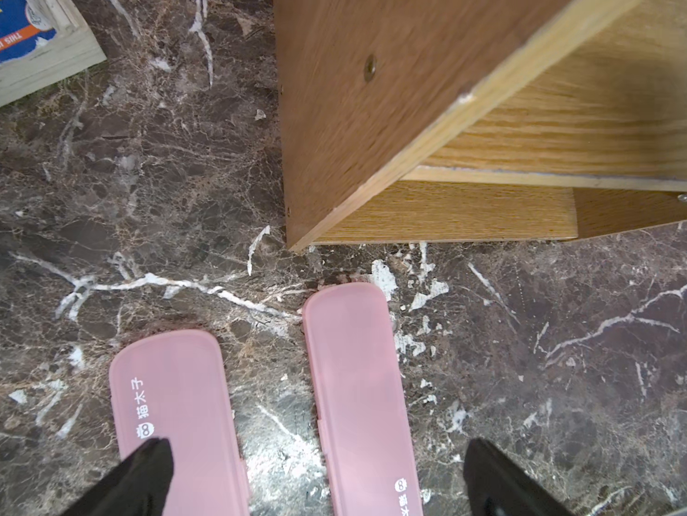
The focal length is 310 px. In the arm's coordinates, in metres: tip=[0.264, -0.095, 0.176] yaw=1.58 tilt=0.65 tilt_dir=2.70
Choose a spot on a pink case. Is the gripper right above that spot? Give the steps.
Pink case: at (347, 322)
Going straight down, the gripper lands at: (252, 367)
Gap right in the image ≈ 0.075 m
Gap up in the image ≈ 0.033 m
Image right, in the arm's axes = (cos(yaw), sin(yaw)) = (cos(1.58), sin(1.58)) = (-0.009, 1.000)
Image up, in the arm's axes = (-sin(yaw), cos(yaw)) = (-1.000, -0.009)
Move = gap right · image right + gap up · image up = 0.075 · (-0.009, 1.000) + 0.033 · (-1.000, -0.009) = (-0.034, 0.075) m
New position = tip + move = (0.264, -0.095) + (-0.034, 0.075) = (0.230, -0.020) m
Length of the move = √((-0.034)² + 0.075²) = 0.082 m
Lined up (within 0.02 m)? 0.082 ≥ 0.02, so no
